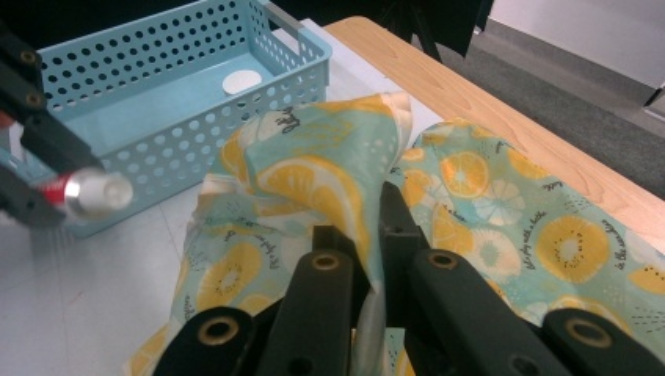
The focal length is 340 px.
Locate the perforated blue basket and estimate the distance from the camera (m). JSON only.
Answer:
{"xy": [159, 94], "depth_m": 0.433}

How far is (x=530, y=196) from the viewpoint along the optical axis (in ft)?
0.89

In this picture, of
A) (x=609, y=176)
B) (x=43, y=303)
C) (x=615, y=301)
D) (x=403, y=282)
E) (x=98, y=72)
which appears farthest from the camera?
(x=98, y=72)

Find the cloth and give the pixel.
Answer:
(314, 179)

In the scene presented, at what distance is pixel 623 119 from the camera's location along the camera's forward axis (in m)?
1.26

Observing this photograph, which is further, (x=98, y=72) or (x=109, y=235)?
(x=98, y=72)

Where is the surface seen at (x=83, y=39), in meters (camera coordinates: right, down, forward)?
(-0.272, -0.163, 0.371)

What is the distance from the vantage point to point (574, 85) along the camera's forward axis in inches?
54.74

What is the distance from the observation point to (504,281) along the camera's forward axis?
255 millimetres

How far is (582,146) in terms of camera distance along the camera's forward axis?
1189 millimetres

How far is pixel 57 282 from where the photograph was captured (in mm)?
281

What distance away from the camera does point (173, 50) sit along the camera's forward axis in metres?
0.43

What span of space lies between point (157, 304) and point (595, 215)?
331mm

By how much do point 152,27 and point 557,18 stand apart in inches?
62.83

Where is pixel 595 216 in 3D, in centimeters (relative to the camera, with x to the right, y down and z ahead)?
(18.5, 2.1, 23.7)

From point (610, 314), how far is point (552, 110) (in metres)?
1.34

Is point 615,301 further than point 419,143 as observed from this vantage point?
No

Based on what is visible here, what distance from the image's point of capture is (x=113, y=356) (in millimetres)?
243

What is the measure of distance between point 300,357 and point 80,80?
1.547ft
